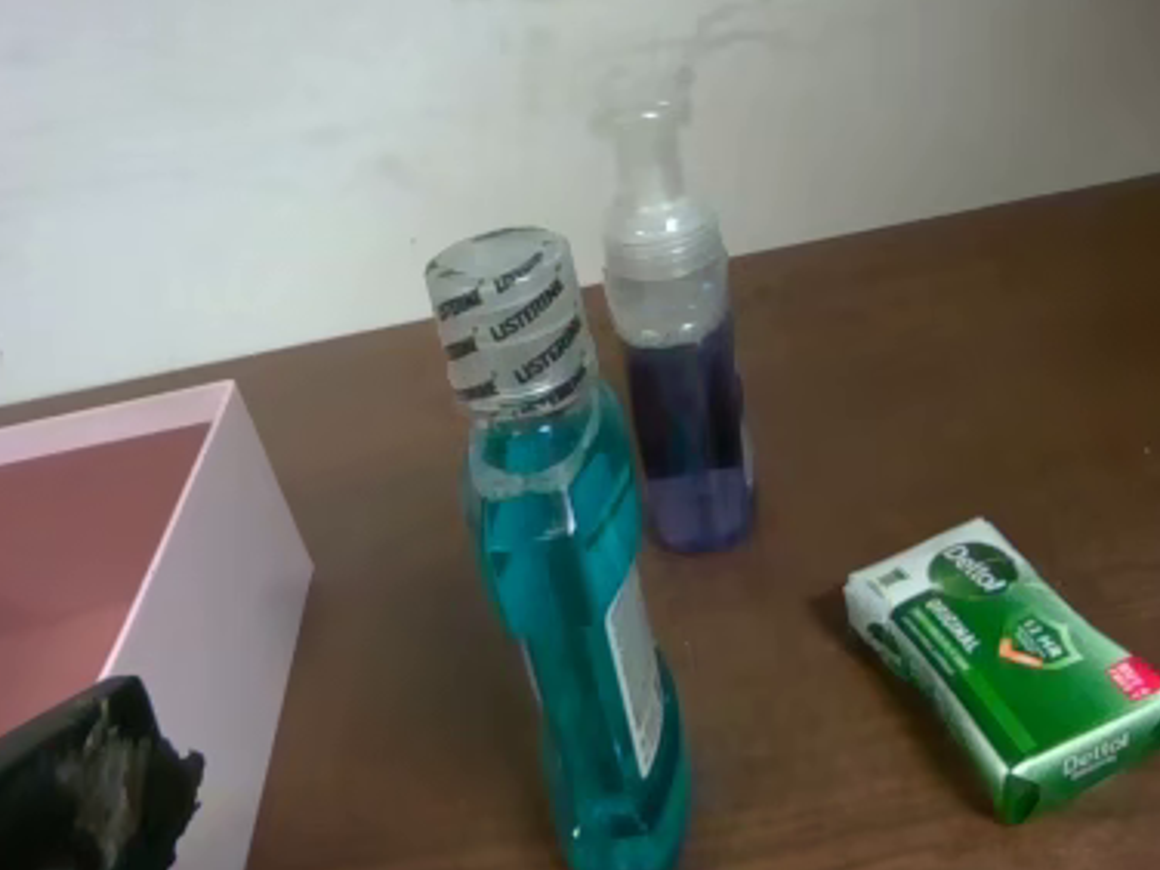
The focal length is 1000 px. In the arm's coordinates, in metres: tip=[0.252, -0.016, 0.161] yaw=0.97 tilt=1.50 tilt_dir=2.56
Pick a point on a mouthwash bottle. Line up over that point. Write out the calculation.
Mouthwash bottle: pixel (547, 488)
Where the gripper would land: below the image
Error right in the image ≈ -0.028 m
Error up in the image ≈ 0.108 m
Image right, in the arm's axes = (cos(yaw), sin(yaw)) = (cos(0.97), sin(0.97)) = (0.565, 0.825)
Image up, in the arm's axes = (-sin(yaw), cos(yaw)) = (-0.825, 0.565)
Move = error right * image right + error up * image up = -0.028 * (0.565, 0.825) + 0.108 * (-0.825, 0.565) = (-0.105, 0.038) m
Target = tip + move = (0.252, -0.016) + (-0.105, 0.038) = (0.147, 0.022) m
Length of the move = sqrt((-0.105)^2 + 0.038^2) = 0.112 m
Lined up already (within 0.02 m)? 0.112 >= 0.02, so no
